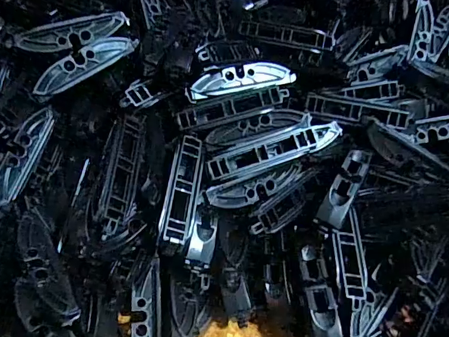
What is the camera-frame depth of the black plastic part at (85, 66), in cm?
28.2
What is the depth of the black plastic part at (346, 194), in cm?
26.3
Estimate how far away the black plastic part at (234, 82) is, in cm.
29.4
